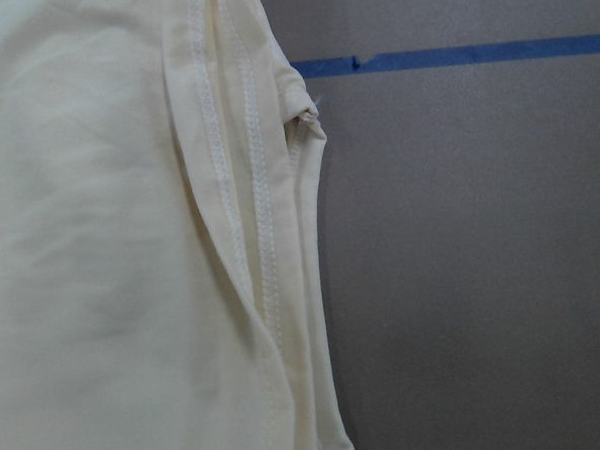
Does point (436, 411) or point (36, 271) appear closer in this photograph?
point (436, 411)

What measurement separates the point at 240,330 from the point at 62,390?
0.080 metres

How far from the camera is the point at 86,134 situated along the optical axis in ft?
0.742

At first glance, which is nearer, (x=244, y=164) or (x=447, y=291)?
(x=447, y=291)

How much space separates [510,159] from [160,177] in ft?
0.528

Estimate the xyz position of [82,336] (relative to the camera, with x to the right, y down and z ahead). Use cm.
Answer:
(-9.6, 4.9, 20.4)

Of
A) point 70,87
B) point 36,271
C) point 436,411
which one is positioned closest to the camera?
point 436,411

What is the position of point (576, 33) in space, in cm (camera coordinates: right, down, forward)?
(13.3, -9.2, 22.6)

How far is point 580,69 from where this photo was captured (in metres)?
0.221

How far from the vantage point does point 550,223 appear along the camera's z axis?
204 mm

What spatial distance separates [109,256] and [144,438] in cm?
7.8

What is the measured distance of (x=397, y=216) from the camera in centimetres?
21.3

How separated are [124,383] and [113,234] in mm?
65

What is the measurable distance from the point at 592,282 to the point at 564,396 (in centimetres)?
4.8

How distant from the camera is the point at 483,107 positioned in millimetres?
222

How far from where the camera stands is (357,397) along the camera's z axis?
0.641 ft

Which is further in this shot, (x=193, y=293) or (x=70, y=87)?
(x=70, y=87)

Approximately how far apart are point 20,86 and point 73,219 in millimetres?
83

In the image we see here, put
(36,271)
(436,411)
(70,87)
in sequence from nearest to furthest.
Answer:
1. (436,411)
2. (36,271)
3. (70,87)

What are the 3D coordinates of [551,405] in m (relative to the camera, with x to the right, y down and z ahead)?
(0.100, 0.072, 0.186)

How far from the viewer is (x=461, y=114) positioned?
0.222 m

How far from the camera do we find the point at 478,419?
188mm

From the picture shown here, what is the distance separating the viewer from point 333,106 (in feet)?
0.757
